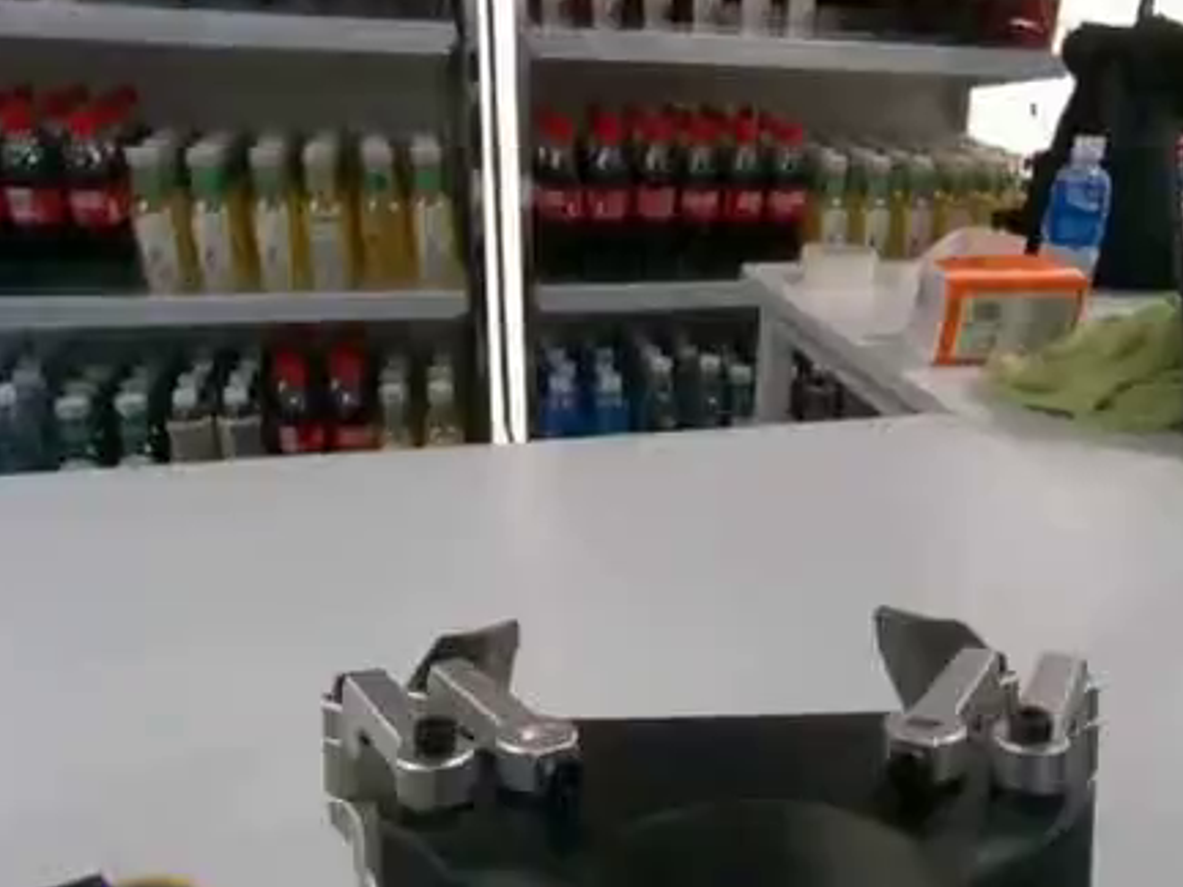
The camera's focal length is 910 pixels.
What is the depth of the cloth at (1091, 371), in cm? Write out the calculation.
Actual size ~ 9.1 cm
Opposite edges: (1079, 327), (1108, 427)
Size in pixels = sqrt((1108 - 1079)**2 + (427 - 327)**2) = 104 px
Depth = focal length * actual size / size in pixels = 910 * 9.1 / 104 = 79.6 cm
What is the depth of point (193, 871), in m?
0.301
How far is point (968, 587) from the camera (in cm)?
49.5
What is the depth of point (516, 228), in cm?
119.8
